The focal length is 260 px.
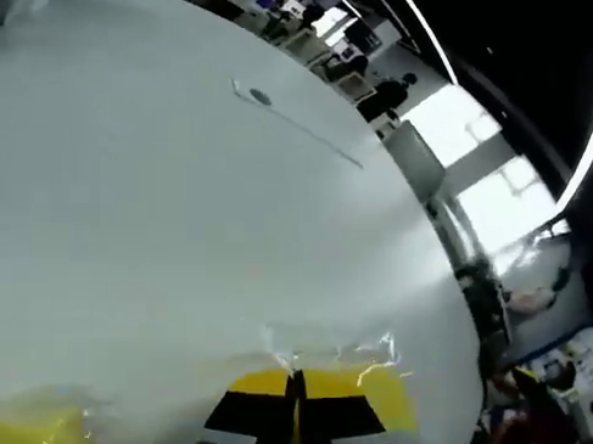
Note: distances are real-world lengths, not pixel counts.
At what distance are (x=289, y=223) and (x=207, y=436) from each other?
18.3 cm

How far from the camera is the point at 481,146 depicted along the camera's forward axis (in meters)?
3.543

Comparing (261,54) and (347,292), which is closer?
(347,292)

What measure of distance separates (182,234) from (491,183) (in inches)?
184.70

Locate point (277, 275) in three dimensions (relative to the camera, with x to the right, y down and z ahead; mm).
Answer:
(-14, 37, 178)

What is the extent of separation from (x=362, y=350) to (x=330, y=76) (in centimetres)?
320.2

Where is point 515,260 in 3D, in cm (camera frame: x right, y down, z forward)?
(318.5, 47.1, 269.8)

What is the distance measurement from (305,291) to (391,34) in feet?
21.043

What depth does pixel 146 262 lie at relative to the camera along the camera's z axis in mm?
116

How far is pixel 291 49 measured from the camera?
2001 mm

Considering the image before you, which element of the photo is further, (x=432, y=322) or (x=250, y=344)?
(x=432, y=322)

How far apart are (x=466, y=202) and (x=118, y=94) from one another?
4599 millimetres

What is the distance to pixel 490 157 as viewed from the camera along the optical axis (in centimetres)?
342.7

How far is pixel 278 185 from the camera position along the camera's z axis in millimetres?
243

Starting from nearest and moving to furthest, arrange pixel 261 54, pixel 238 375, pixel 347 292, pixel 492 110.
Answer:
1. pixel 238 375
2. pixel 347 292
3. pixel 261 54
4. pixel 492 110

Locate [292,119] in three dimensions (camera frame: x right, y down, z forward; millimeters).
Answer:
(-6, -158, 376)

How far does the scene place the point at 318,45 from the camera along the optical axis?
2021 mm

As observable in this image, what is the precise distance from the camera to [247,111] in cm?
28.9

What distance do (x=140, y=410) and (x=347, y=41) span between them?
3.719 metres

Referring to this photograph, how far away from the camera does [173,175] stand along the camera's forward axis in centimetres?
16.0

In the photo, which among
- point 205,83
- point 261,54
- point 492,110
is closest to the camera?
point 205,83

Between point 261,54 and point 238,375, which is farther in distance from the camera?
point 261,54

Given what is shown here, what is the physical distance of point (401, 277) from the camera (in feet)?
1.106
